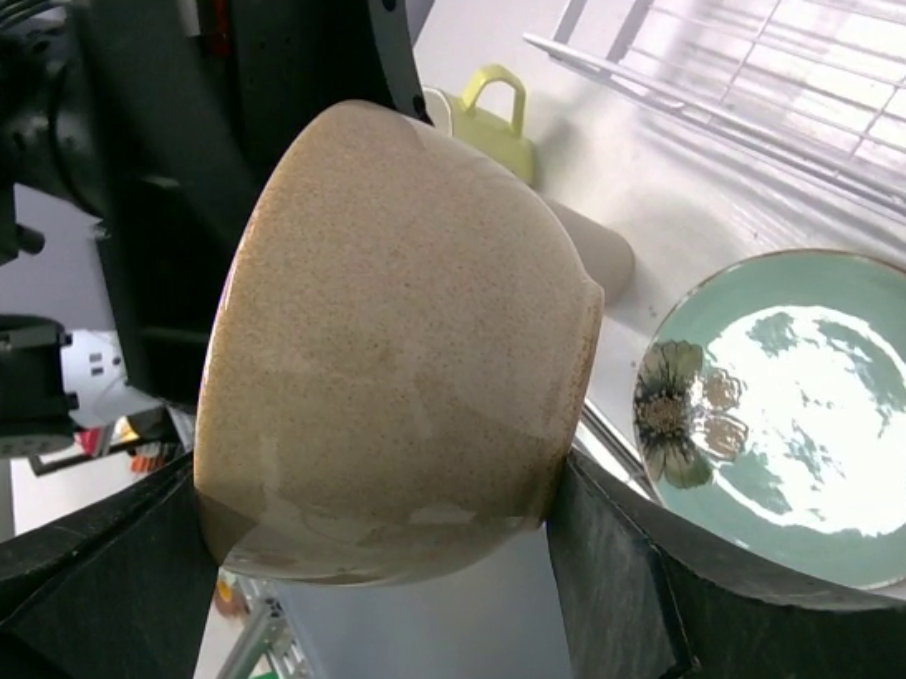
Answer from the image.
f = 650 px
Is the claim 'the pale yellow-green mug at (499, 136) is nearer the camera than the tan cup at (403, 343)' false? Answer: yes
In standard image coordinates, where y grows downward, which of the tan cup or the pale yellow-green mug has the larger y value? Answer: the tan cup
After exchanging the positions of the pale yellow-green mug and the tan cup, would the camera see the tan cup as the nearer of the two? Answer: no
